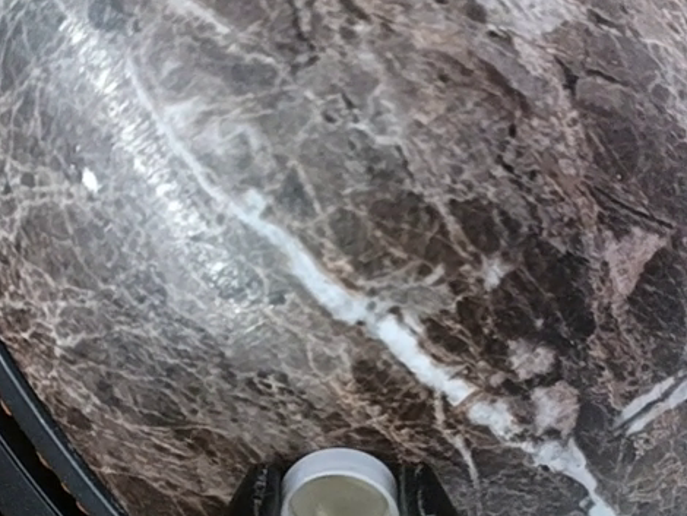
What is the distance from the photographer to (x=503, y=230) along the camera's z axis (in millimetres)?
89

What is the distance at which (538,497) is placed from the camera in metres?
0.10

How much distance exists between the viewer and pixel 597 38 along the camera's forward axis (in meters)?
0.08

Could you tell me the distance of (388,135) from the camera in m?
0.09

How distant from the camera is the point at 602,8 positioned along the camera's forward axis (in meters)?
0.08

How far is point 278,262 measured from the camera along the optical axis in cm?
9.0

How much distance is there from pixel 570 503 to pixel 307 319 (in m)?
0.08

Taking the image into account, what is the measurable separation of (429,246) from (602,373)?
0.05m

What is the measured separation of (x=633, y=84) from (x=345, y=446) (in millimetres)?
92

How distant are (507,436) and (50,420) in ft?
0.33

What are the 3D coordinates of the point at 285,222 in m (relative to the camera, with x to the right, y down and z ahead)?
(-0.010, -0.006, 0.088)

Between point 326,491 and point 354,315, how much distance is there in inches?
1.33

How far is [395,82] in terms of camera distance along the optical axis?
0.08 metres

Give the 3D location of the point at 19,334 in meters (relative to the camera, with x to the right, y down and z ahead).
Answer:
(-0.070, 0.017, 0.093)

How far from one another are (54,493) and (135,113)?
9.4 cm

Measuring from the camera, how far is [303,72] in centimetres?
8.3

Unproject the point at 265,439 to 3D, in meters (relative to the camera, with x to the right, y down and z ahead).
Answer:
(-0.016, 0.037, 0.097)

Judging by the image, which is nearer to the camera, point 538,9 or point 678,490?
point 538,9

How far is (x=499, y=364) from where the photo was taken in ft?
0.31
